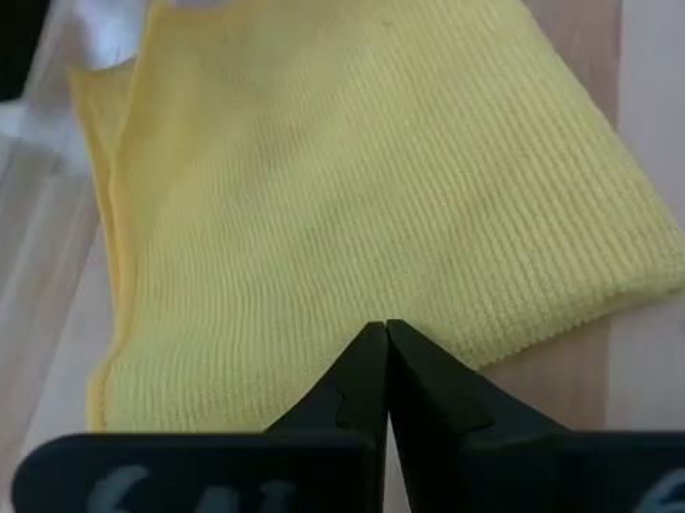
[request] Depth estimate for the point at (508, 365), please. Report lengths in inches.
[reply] Approximately 4.3 inches.
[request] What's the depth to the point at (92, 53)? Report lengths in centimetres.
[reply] Approximately 22.7 centimetres.
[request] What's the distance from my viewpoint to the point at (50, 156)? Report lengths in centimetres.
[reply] Approximately 21.1 centimetres.
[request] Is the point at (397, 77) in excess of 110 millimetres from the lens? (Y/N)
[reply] Y.
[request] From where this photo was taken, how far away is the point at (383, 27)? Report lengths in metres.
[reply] Approximately 0.149 metres.
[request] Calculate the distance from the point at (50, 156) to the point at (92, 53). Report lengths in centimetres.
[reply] Approximately 5.7 centimetres.
